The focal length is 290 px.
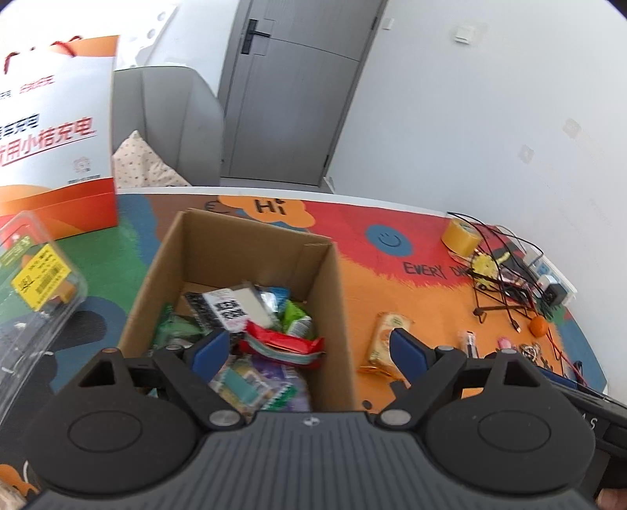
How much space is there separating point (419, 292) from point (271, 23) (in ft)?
5.64

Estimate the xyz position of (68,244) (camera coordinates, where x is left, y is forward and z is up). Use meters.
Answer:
(0.336, 0.302, 0.026)

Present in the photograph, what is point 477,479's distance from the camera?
3.6 centimetres

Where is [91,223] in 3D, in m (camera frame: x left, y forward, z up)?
(0.308, 0.324, 0.056)

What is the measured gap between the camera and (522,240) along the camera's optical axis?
2.183 ft

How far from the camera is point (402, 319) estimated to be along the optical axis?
1.123 ft

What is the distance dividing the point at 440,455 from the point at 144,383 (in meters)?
0.09

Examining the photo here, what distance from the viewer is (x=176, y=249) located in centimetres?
25.2

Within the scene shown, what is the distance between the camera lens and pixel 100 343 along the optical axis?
0.23 metres

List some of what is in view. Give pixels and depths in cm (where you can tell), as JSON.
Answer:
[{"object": "open cardboard box", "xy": [325, 298], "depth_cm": 27.4}, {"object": "orange-and-white paper bag", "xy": [51, 129]}, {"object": "clear plastic clamshell", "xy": [35, 290]}]

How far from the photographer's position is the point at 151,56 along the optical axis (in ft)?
3.88

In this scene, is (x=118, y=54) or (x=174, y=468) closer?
(x=174, y=468)

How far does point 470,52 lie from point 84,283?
54.80 inches

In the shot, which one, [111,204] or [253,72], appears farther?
[253,72]

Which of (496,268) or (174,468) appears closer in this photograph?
(174,468)

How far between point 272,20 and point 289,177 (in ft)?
3.77

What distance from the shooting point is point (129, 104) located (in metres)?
0.61

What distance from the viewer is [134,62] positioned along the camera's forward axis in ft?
3.58
